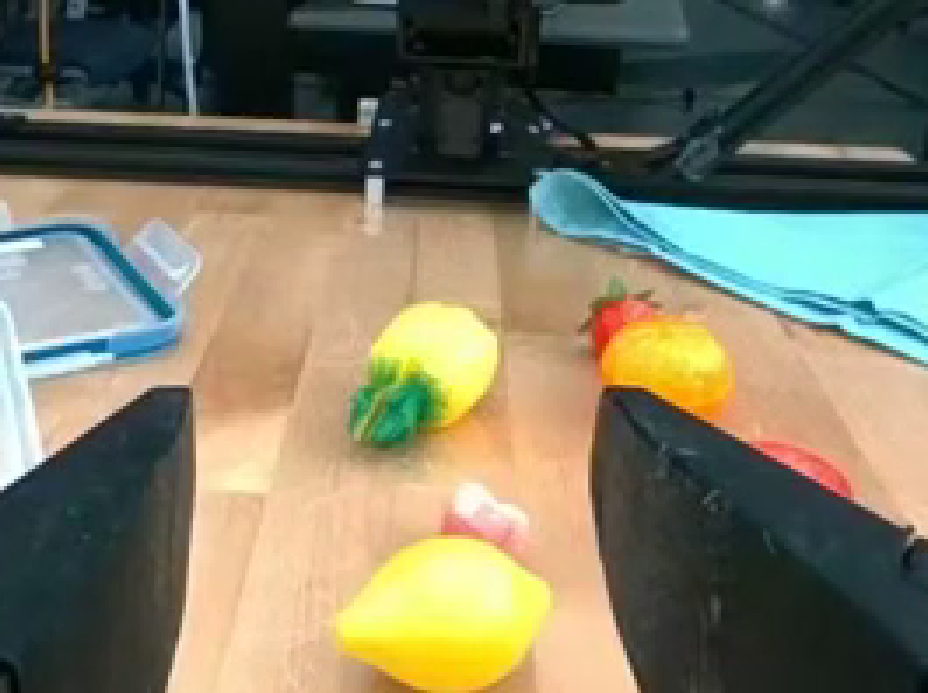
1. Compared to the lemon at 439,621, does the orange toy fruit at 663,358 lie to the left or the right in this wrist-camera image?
right
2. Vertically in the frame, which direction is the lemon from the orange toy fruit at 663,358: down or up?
down
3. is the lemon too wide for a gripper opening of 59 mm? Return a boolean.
False
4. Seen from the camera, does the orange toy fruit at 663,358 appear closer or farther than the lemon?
farther
